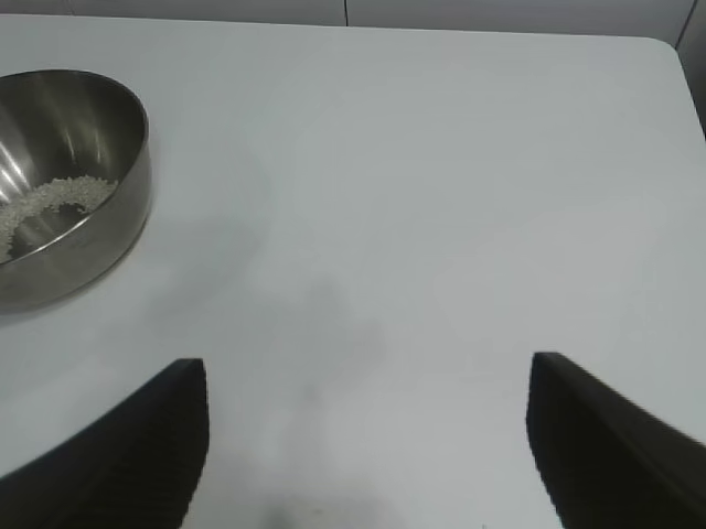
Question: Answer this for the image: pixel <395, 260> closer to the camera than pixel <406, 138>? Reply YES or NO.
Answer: YES

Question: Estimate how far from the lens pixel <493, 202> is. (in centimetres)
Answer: Roughly 44.4 cm from the viewpoint.

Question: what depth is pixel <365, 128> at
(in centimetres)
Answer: Maybe 50.9 cm.

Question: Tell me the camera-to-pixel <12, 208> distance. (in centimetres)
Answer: 43.2 cm or so.

